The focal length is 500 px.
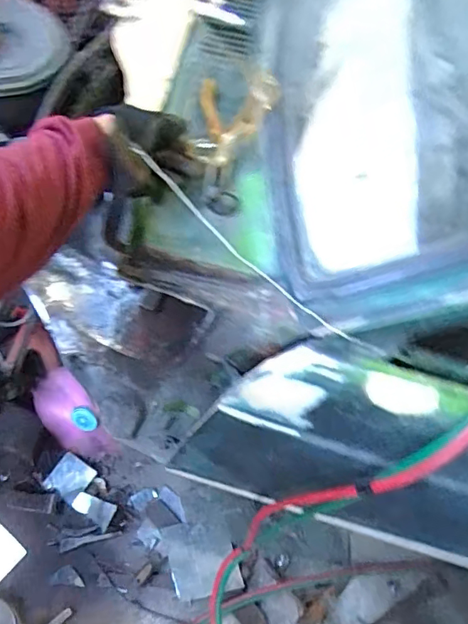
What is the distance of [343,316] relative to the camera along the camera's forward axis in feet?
1.979

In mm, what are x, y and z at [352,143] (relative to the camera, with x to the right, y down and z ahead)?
(233, -336, 1189)

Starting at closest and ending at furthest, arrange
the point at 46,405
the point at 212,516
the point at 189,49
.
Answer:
the point at 189,49 → the point at 46,405 → the point at 212,516

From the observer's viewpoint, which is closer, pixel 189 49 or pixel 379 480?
pixel 379 480

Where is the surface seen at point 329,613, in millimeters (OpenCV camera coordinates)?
(276, 894, 1419)

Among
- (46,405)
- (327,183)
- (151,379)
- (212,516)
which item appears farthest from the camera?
(212,516)

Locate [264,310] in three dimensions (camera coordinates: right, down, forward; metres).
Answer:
(0.032, 0.005, 0.643)

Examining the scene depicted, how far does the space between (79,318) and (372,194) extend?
2.613 ft

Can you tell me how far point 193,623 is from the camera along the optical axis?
1.302 metres

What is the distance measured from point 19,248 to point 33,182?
0.210ft

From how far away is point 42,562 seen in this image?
129.5 centimetres

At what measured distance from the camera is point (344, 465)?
71.2 cm

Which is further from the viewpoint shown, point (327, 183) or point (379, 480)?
point (327, 183)

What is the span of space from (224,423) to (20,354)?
1.065 m

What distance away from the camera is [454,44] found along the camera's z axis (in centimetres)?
73.5

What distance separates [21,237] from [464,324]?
45.8 cm

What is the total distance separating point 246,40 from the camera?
0.848 m

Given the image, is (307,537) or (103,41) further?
(307,537)

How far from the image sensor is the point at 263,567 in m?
1.435

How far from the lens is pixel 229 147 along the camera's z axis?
0.699 m

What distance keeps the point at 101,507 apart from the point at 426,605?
98.7 cm

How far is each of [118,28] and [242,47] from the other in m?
0.202

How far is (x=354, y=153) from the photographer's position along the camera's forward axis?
1201 millimetres
